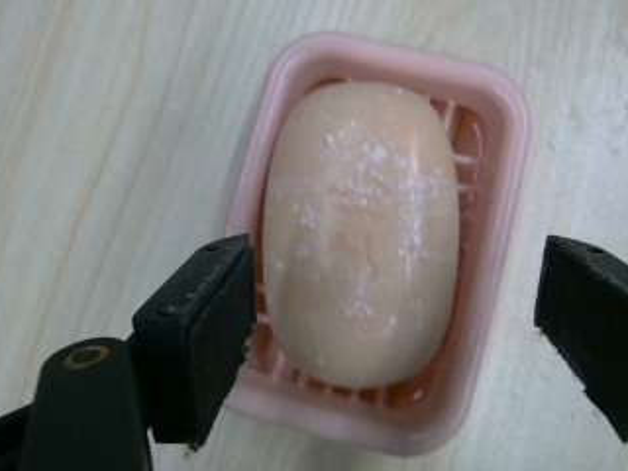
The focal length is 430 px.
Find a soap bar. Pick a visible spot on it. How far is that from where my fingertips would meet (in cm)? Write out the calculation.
Where the fingertips would meet: at (397, 260), depth ≈ 11.2 cm
Soap bar: at (360, 199), depth ≈ 11.7 cm
Forward = object depth - fingertip depth = 11.7 - 11.2 = 0.5 cm
Right of the fingertips ≈ -1.0 cm
Down from the fingertips ≈ -1.6 cm
Total distance = √(forward² + right² + down²) = √(0.5² + (-1.0)² + (-1.6)²) = 2.0 cm
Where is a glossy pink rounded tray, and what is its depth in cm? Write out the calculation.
Position in the image: (397, 418)
Edge pixels: (324, 436), (407, 49)
Size in pixels = √((407 - 324)² + (436 - 49)²) = 396 px
Real size ≈ 12.3 cm
Distance = focal length · real size / size in pixels = 430 · 12.3 / 396 = 13.4 cm
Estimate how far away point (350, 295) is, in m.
0.115
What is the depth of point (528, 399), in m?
0.154
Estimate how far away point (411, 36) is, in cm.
16.8
